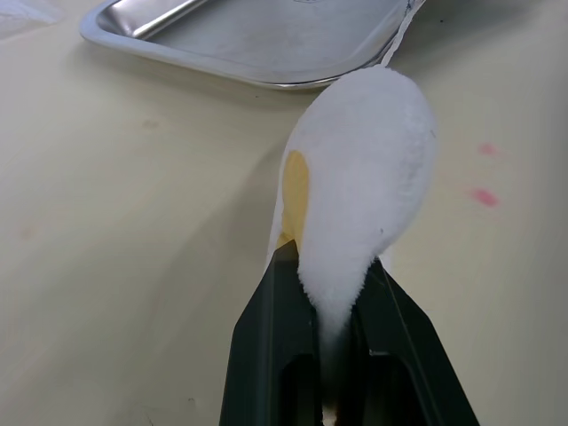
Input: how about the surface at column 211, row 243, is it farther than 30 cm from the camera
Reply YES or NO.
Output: NO.
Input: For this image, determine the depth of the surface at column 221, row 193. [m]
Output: Around 0.154 m.
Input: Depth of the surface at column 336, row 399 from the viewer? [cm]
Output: Close to 6.5 cm.
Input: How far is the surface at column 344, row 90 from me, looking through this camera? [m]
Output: Estimated at 0.087 m.
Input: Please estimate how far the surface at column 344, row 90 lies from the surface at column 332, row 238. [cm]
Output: I get 4.2 cm.
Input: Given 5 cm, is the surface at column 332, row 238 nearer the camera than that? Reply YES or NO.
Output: NO.
